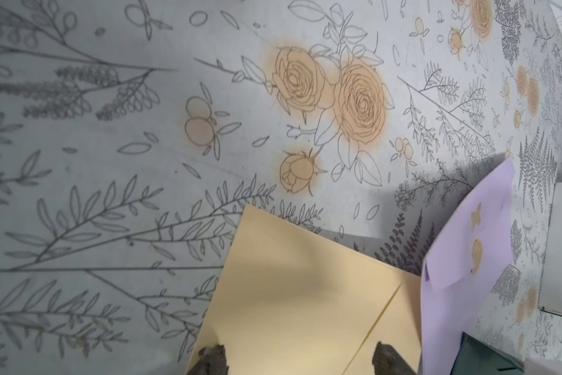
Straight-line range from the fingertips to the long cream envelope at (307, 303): 2.6 centimetres.
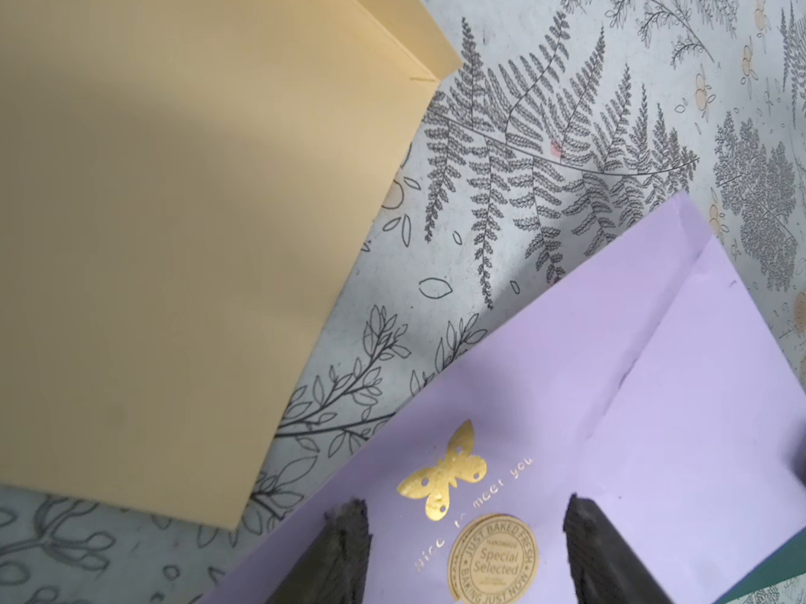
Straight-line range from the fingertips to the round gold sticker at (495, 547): 3.1 centimetres.
